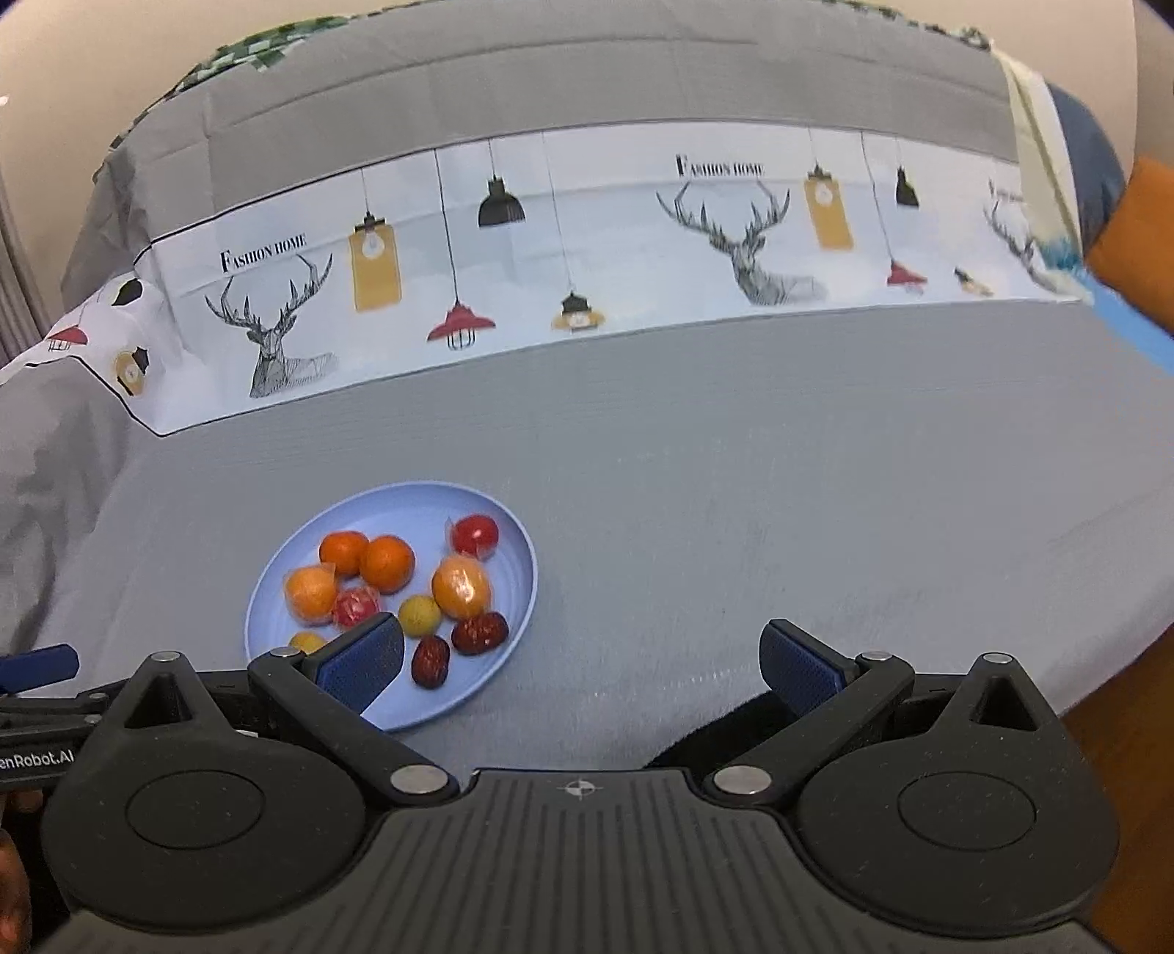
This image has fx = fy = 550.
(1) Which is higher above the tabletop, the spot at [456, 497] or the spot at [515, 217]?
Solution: the spot at [515, 217]
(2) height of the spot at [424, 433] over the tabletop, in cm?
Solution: 0.0 cm
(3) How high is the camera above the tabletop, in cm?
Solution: 27.1 cm
